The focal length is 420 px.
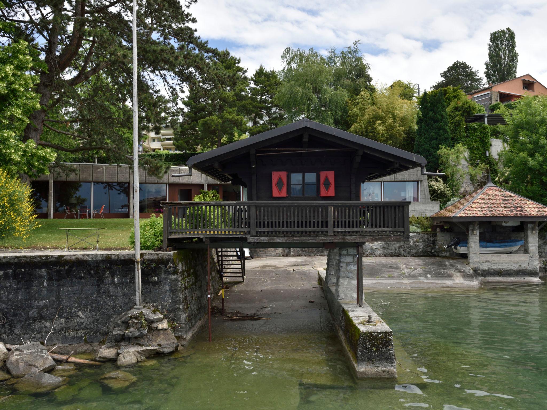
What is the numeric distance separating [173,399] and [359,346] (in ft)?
14.3

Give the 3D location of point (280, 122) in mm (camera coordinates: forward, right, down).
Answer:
(43250, 676, -8562)

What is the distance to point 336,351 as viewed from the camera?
38.4ft

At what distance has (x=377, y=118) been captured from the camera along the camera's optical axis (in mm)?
35188

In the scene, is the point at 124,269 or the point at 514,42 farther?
the point at 514,42

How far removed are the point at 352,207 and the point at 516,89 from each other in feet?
181

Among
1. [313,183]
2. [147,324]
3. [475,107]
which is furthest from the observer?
[475,107]

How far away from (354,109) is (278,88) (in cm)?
703

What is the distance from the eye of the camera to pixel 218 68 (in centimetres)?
2045

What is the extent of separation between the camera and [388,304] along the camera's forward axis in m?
17.4

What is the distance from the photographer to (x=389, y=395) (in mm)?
8969

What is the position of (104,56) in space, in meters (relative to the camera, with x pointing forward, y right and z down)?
(19.92, -8.03, -7.06)

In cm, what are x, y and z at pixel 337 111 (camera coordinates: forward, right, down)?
(3691, 561, -827)

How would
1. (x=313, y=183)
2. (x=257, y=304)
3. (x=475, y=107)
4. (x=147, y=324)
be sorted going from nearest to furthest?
1. (x=147, y=324)
2. (x=313, y=183)
3. (x=257, y=304)
4. (x=475, y=107)

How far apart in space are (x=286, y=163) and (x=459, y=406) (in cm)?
852

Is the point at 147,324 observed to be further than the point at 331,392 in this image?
Yes

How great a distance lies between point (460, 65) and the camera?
64938 mm

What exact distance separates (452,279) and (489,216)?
386 centimetres

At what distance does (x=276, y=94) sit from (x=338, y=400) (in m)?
33.1

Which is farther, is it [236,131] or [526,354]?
[236,131]

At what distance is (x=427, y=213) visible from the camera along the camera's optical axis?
29.6 meters

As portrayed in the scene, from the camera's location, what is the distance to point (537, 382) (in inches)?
381

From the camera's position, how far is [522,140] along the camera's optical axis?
27.8 meters
